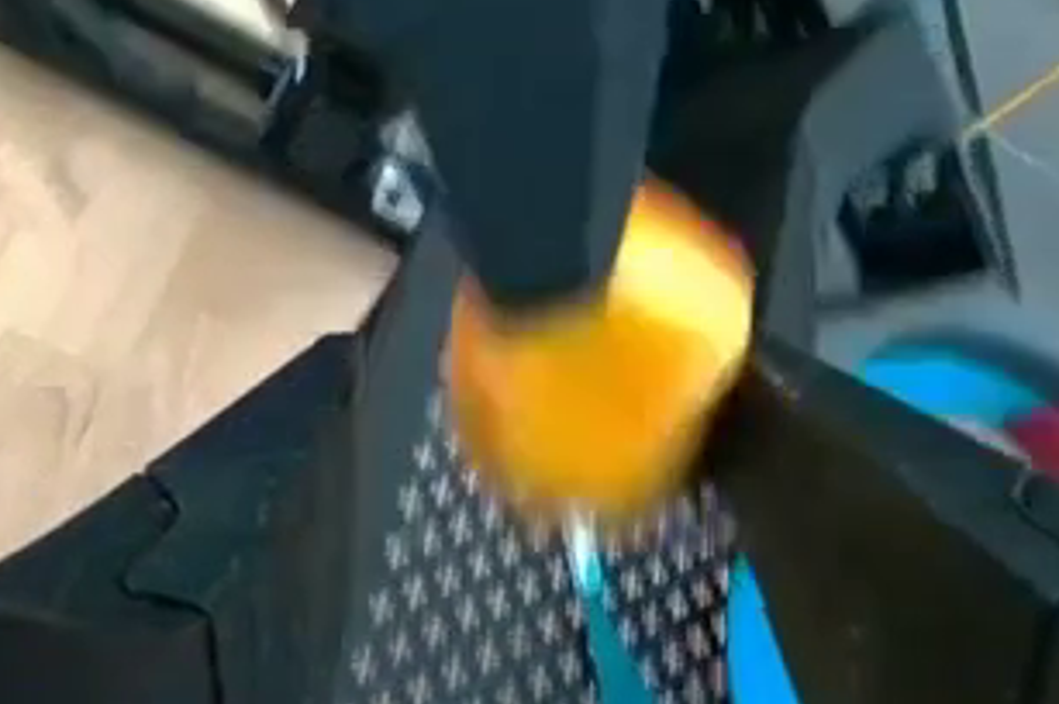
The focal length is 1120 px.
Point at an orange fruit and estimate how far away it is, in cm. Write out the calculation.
Location: (588, 384)
Endpoints: (467, 444), (754, 287)
Apparent span = sqrt((754 - 467)^2 + (444 - 287)^2) = 327 px
True span: about 2.9 cm
Distance = focal length * true span / apparent span = 1120 * 2.9 / 327 = 9.9 cm
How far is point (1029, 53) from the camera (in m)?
3.159
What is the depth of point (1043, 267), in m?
2.489
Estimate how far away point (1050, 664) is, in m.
0.058
